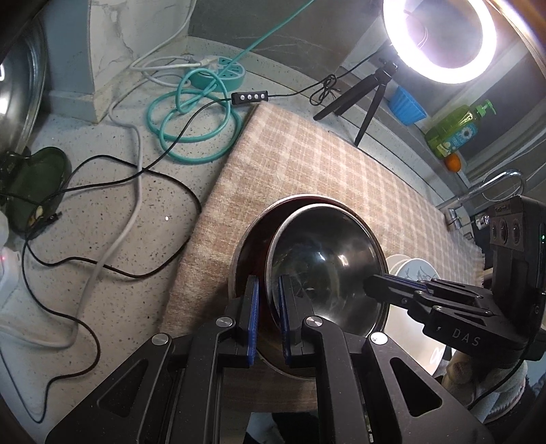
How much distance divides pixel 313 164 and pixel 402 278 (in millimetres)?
191

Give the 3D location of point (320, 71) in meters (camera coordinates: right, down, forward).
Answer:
(0.112, -0.339, 0.358)

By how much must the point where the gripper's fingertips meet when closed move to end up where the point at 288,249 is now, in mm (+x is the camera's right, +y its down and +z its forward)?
(15, -17, 26)

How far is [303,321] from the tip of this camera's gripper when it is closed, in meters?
0.06

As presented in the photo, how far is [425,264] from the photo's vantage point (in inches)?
9.17

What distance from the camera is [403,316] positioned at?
22.1 cm

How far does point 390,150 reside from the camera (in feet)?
1.56

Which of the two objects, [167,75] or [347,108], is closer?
[167,75]

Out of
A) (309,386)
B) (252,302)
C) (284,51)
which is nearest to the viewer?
(252,302)

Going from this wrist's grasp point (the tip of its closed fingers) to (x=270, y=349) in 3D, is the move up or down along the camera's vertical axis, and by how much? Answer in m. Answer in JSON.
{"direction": "down", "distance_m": 0.039}

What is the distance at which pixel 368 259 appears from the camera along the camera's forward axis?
16.4 centimetres

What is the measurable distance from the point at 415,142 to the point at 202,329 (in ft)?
2.04

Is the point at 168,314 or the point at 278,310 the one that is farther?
the point at 168,314

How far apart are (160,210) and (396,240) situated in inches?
13.24

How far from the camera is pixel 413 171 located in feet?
1.67

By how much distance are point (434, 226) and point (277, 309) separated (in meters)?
0.47

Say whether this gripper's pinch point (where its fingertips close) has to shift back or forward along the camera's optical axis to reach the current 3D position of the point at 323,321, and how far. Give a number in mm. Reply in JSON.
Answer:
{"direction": "back", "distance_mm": 55}

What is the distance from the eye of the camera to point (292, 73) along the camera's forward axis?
0.37m

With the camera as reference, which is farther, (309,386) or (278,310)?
(309,386)

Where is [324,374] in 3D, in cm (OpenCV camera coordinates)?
(1.6, 4.4, 5.0)

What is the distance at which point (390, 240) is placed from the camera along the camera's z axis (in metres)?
0.29

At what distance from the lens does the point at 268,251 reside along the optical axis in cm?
12.1

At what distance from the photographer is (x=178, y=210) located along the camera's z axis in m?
0.21

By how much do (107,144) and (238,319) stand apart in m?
0.28

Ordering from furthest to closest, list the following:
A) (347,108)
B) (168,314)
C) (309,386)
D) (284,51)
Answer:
(347,108), (284,51), (309,386), (168,314)

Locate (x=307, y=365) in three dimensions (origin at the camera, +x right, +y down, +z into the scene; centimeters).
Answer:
(1.4, 5.2, 6.5)

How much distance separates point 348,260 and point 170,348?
0.15 m
